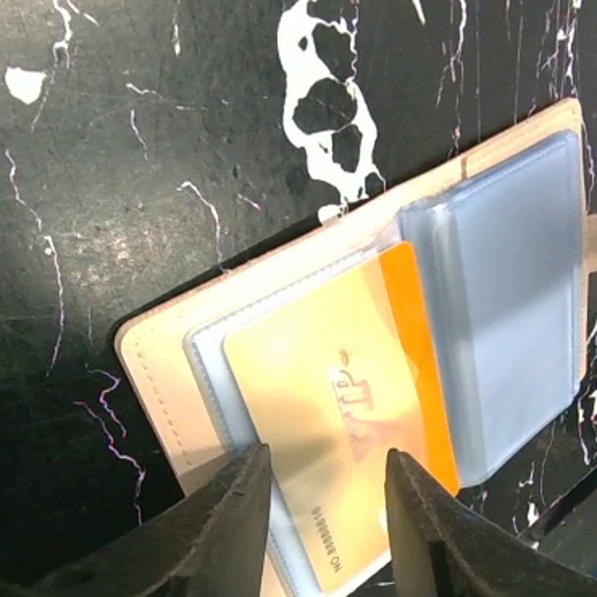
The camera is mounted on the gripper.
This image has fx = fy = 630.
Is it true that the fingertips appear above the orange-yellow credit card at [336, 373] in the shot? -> no
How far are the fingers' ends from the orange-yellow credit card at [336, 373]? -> 2.2 centimeters
